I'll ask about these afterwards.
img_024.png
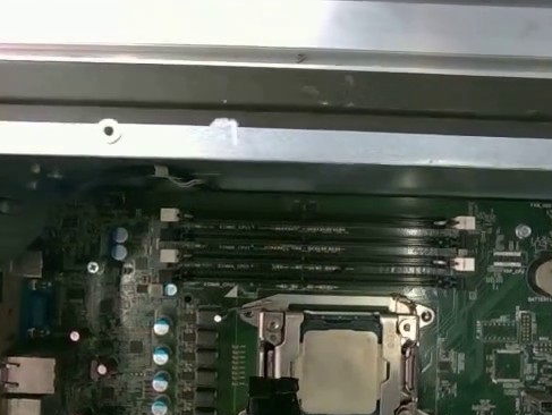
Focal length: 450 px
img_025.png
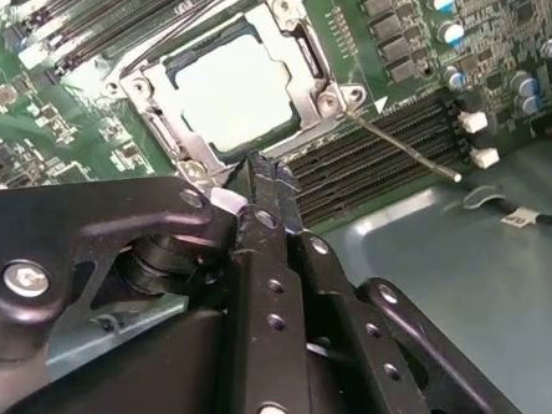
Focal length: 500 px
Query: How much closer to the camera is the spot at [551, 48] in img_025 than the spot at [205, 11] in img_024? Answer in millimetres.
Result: 44 millimeters
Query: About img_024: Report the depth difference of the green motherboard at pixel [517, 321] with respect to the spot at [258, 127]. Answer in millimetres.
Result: around 157 millimeters
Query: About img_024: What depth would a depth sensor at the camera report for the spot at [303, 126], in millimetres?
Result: around 91 millimeters
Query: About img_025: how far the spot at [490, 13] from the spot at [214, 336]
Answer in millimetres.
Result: around 195 millimeters
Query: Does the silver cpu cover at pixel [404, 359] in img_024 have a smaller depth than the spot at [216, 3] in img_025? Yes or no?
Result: no
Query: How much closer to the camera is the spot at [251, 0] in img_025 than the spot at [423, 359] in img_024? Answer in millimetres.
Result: 41 millimeters
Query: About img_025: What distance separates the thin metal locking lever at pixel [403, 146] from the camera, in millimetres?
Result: around 240 millimeters
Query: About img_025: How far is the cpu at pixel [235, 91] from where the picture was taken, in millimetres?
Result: around 213 millimeters
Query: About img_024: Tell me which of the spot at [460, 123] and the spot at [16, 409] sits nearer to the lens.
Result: the spot at [460, 123]
